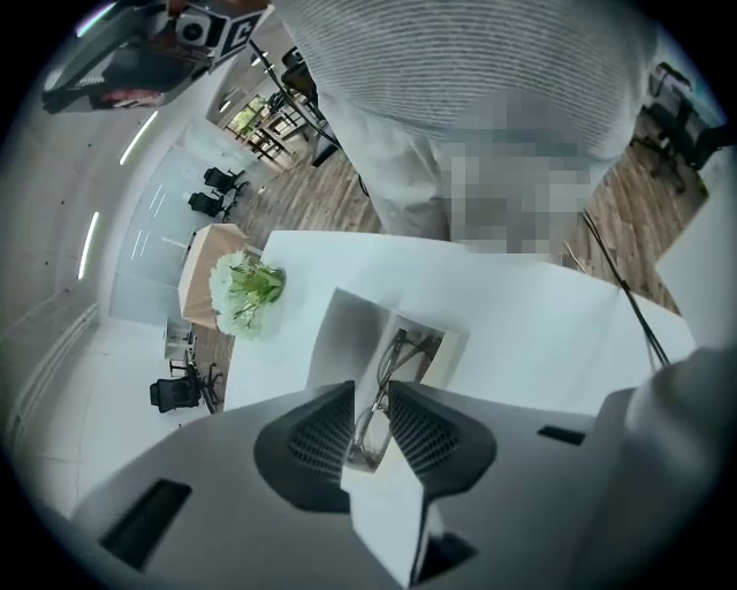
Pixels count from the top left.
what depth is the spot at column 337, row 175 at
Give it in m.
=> 1.653 m
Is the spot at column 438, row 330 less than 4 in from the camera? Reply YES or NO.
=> NO
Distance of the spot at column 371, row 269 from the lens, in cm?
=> 22.2 cm
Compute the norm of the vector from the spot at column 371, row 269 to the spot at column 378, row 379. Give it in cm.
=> 13.5 cm
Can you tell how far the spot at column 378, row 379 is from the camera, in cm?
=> 18.4 cm
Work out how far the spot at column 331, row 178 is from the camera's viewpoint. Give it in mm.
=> 1698 mm
